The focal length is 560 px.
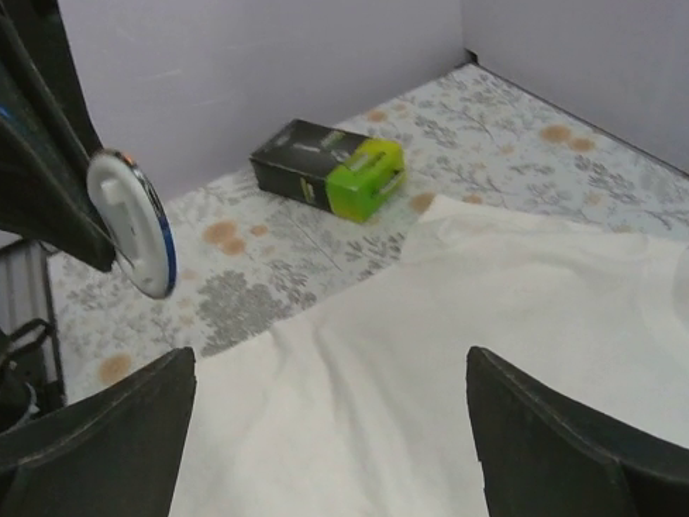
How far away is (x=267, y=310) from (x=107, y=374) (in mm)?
184

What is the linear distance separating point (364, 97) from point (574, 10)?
0.333m

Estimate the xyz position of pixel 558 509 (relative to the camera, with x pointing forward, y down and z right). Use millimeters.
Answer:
(86, 40, 34)

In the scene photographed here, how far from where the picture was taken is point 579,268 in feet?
1.830

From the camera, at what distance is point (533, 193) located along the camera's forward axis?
652 millimetres

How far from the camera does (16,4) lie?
6.60 inches

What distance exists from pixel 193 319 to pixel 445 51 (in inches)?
24.41

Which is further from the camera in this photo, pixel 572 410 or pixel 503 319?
pixel 503 319

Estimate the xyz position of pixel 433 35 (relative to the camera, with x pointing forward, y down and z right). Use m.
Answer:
(0.910, -0.357, 0.142)

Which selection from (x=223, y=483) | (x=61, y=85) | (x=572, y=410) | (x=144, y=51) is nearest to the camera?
(x=572, y=410)

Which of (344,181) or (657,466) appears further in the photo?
(344,181)

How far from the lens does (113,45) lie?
70.9 centimetres

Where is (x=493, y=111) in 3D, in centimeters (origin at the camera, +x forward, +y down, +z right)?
(79.1, -20.5, 20.9)

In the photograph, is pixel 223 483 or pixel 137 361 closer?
pixel 223 483

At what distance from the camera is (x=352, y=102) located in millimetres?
911

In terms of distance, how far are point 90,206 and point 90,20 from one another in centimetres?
63.3

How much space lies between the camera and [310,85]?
0.860 metres

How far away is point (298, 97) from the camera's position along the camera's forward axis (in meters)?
0.862

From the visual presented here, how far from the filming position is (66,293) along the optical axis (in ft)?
2.281

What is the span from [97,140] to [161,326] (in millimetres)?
480

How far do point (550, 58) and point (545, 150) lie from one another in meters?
0.153

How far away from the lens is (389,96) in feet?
3.066

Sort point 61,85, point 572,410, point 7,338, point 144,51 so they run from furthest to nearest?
1. point 144,51
2. point 7,338
3. point 61,85
4. point 572,410
